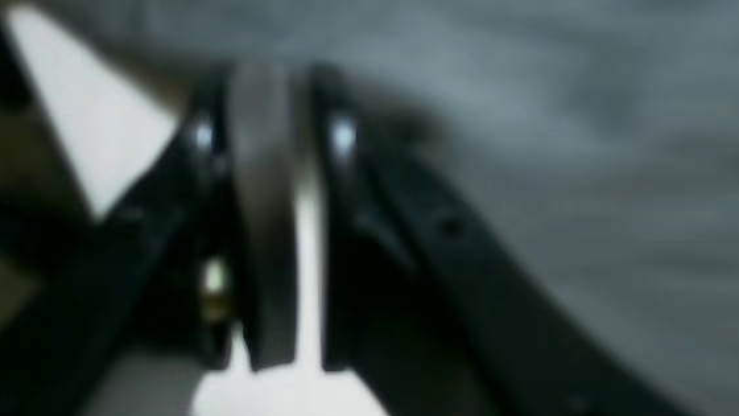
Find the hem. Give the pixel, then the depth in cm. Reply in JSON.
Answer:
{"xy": [168, 36], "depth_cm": 22.2}

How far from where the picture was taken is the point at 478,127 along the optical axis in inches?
7.51

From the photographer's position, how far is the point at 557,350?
0.218ft

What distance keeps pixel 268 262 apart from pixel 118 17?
0.167m

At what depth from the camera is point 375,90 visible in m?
0.198

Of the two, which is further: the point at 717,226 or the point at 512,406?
the point at 717,226

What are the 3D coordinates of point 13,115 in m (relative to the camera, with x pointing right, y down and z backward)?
(-0.579, -0.150, -1.116)

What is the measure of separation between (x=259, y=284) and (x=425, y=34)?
0.405ft

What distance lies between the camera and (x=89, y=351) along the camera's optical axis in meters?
0.063

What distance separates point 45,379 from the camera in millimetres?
59

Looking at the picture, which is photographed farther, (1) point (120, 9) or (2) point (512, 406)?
(1) point (120, 9)

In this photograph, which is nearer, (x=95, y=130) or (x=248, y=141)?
(x=248, y=141)

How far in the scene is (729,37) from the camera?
0.180 metres

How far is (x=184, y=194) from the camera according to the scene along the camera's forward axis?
0.088m

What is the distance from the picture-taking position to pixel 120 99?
0.228 metres

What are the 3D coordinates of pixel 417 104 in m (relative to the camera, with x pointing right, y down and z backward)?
(0.012, -0.028, -0.195)

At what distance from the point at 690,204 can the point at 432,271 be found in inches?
4.59

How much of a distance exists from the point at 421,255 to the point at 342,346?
0.095 feet
